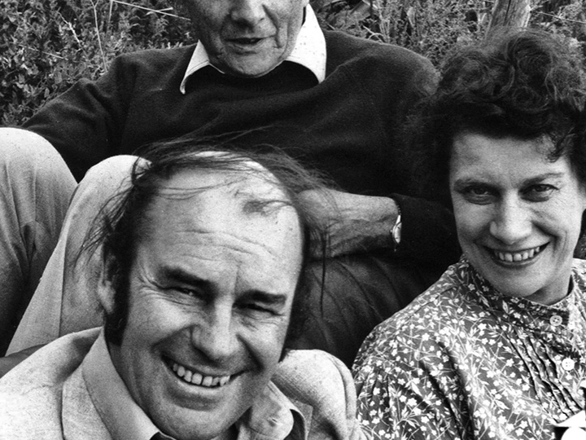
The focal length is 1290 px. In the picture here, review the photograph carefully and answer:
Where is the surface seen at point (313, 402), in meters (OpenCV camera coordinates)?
(0.04, 0.32, 2.30)

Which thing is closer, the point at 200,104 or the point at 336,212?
the point at 336,212

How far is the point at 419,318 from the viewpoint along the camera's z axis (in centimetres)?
280

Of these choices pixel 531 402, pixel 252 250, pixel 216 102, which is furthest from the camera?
pixel 216 102

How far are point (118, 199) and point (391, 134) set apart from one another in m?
1.32

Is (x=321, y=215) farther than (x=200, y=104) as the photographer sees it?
No

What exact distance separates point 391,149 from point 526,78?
583 millimetres

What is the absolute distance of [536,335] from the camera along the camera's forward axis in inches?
113

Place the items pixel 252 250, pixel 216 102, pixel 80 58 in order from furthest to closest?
pixel 80 58 > pixel 216 102 > pixel 252 250

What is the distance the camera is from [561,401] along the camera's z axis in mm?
2794

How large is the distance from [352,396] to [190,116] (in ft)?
4.21

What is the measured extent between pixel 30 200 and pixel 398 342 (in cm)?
90

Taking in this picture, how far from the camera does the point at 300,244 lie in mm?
2131

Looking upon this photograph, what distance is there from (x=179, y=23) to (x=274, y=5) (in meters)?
2.04

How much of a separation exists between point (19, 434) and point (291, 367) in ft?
1.85

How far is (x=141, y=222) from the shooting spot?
82.5 inches

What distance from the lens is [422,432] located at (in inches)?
105

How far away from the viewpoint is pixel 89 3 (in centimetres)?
539

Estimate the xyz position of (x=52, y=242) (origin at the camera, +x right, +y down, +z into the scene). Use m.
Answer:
(-0.55, 0.05, 3.00)

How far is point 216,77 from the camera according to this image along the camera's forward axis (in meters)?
3.54

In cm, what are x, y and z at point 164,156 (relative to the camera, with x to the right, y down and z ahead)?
(-21, -11, 214)

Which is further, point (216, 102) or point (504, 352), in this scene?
point (216, 102)

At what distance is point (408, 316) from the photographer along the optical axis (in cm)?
282
